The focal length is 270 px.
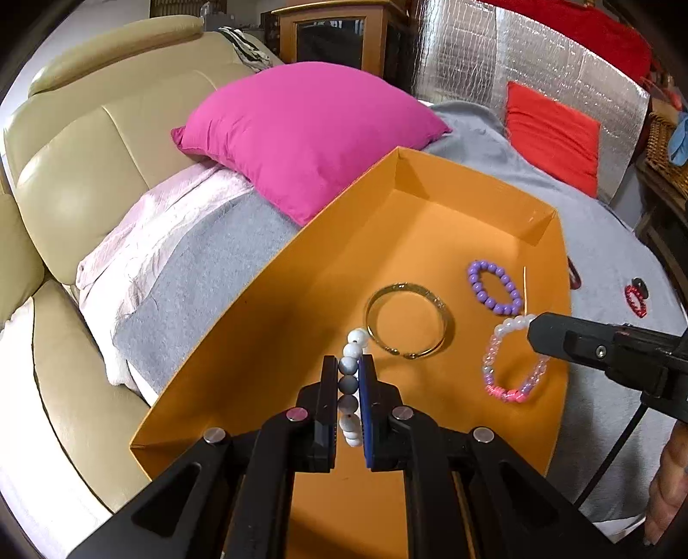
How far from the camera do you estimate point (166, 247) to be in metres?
0.26

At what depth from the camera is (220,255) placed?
0.25m

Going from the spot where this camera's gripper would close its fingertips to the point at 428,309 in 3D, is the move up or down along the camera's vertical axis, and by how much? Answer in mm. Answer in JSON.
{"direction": "up", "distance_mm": 24}

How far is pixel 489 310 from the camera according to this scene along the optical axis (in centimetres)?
20.0

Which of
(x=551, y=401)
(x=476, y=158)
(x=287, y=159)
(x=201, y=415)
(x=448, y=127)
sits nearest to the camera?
(x=551, y=401)

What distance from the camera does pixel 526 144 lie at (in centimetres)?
59.3

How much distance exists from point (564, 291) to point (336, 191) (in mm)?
224

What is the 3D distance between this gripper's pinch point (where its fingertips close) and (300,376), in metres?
0.06

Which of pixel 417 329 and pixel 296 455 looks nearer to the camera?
pixel 296 455

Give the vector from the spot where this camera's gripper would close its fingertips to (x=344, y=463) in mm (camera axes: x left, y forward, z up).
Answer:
(0, 7, -67)

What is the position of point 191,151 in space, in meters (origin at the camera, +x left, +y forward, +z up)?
(0.262, 0.351, 0.249)

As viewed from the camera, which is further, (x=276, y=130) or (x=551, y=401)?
(x=276, y=130)

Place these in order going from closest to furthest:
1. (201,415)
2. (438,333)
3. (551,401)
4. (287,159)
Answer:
(551,401) → (201,415) → (438,333) → (287,159)

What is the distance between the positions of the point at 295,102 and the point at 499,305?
331 millimetres

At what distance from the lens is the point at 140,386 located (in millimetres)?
194

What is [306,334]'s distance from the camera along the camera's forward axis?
0.631ft

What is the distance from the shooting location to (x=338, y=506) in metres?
0.12

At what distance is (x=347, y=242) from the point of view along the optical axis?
24.8cm

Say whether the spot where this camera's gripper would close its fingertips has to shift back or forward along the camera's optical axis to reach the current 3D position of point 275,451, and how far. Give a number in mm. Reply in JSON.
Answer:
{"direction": "back", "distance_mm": 70}

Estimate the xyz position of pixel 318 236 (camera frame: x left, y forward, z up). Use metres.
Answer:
(0.019, 0.196, 0.045)

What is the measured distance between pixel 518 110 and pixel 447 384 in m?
0.99

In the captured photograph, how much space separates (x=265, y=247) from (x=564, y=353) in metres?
0.25

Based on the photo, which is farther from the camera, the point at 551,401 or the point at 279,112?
the point at 279,112

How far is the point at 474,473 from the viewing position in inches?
2.17

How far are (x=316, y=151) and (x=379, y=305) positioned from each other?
175 millimetres

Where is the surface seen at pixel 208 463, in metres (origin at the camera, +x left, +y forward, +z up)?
(0.036, 0.053, -0.045)

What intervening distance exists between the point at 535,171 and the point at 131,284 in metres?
0.79
